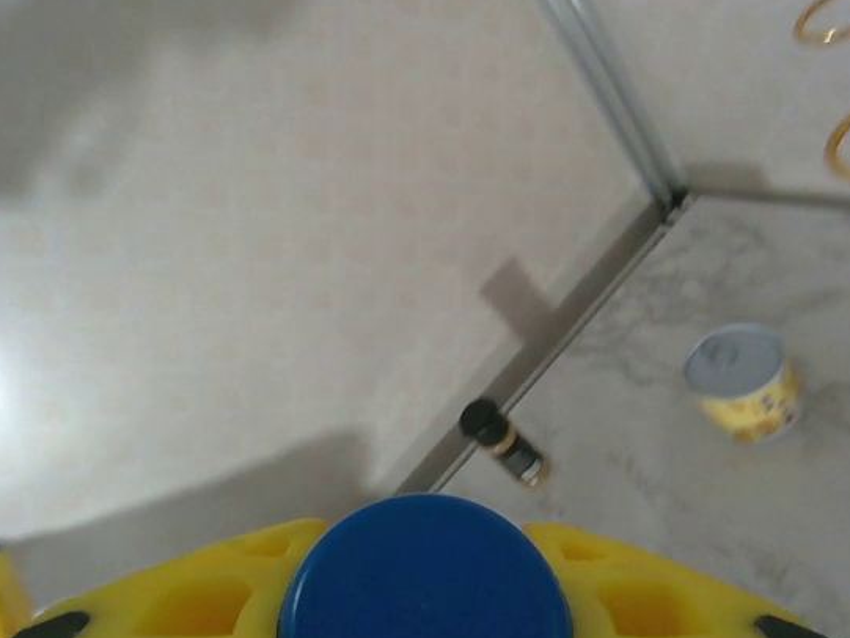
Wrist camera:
Input: I'd like to know the width of the yellow-labelled tin. [mm] Just the number.
Output: 69
Input: Estimate how far from the lens the dark vial is. [mm] Just the number.
Output: 544
Input: closest to cam between the blue cap and the yellow-labelled tin?
Output: blue cap
Input: Measure the straight-line distance from the yellow-labelled tin seen at (740, 371) to the blue cap seen at (423, 591). [mm] Just the number.
Output: 478
